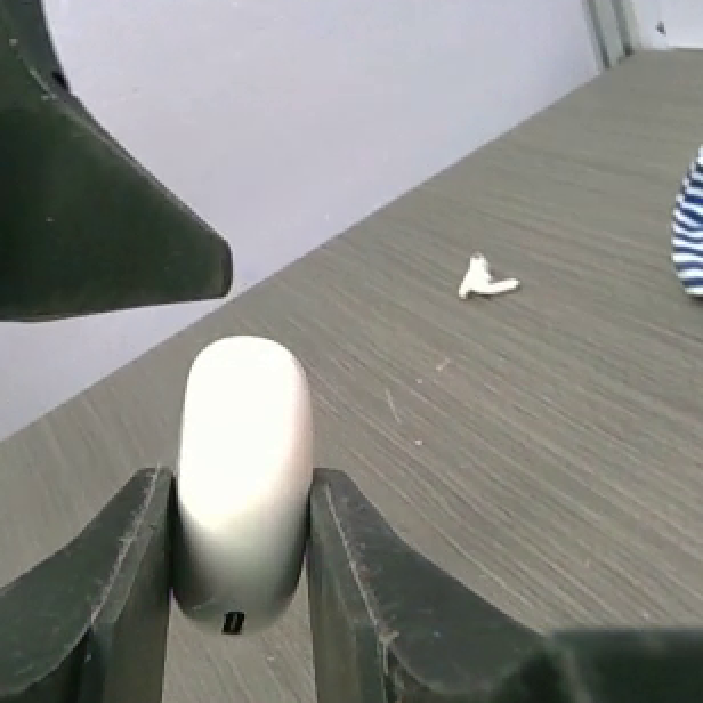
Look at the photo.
The width across the white earbud near [247, 434] works out to 19 mm.
At full length, the white earbud near [247, 434] measures close to 46 mm.
The scene depth at the white scrap near [480, 281] is 568 mm.
The Euclidean distance from the white earbud near [247, 434] to the white scrap near [480, 281] measures 466 mm.
